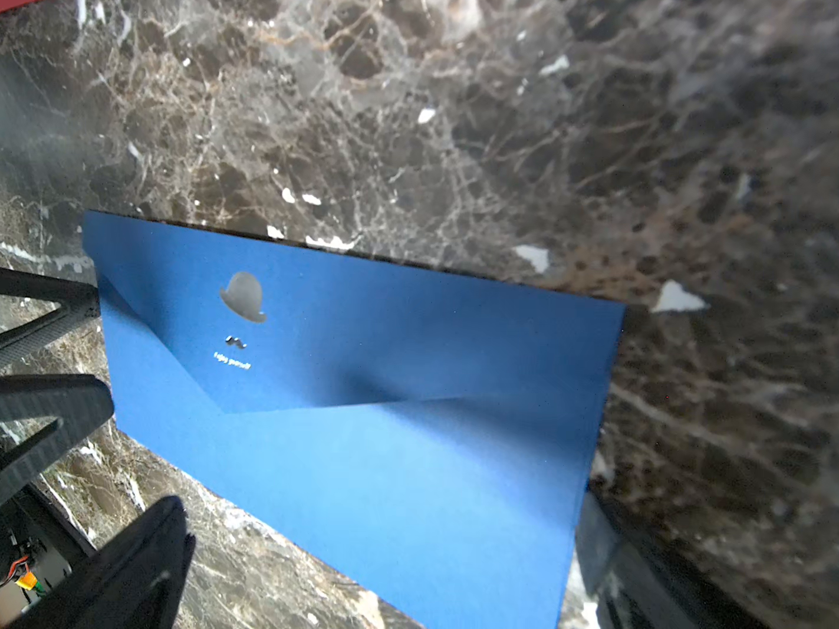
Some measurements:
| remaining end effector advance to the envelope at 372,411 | 1.2 in |
